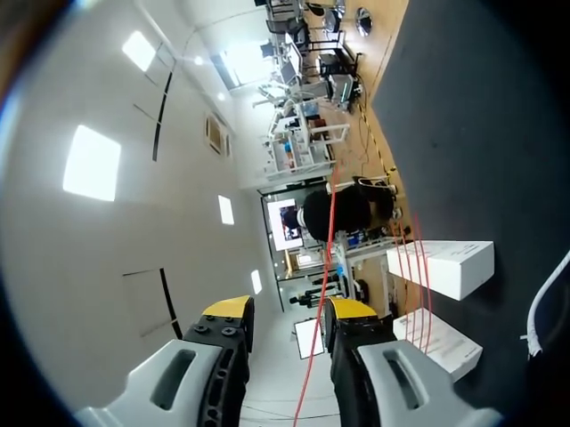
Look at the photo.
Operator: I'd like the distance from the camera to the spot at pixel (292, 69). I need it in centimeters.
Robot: I'd estimate 172.3 cm.
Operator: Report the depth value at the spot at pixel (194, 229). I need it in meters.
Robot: The spot at pixel (194, 229) sits about 2.506 m away.
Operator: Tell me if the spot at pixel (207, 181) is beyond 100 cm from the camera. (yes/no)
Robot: Yes.
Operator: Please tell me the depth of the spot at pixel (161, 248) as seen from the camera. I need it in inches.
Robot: It's 67.5 in away.
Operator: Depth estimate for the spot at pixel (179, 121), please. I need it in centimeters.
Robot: Close to 229.7 cm.
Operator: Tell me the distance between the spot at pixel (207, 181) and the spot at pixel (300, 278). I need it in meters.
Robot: Close to 4.321 m.
